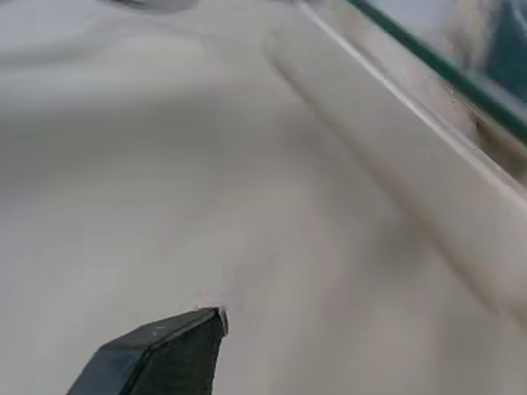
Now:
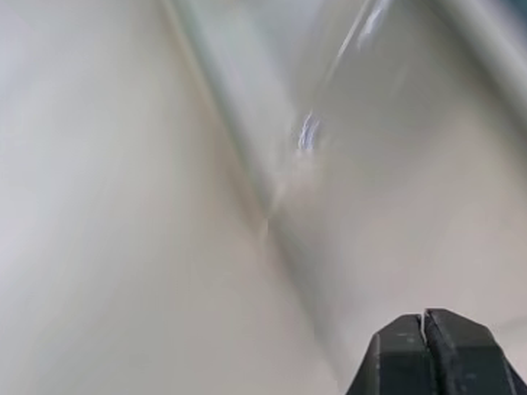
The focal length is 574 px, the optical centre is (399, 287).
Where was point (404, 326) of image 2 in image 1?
on the gripper
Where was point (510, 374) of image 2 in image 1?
on the gripper
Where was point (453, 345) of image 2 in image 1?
on the gripper
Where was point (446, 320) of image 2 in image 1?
on the gripper
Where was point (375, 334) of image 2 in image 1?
on the gripper
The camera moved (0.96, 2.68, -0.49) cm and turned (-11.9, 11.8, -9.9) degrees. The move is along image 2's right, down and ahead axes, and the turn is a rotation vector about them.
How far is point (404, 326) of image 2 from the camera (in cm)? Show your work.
In image 1: it moves with the camera, so can't triangulate
Depth by eye: about 8.9 cm
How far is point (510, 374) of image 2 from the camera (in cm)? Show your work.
In image 1: it moves with the camera, so can't triangulate
Depth by eye: about 7.4 cm
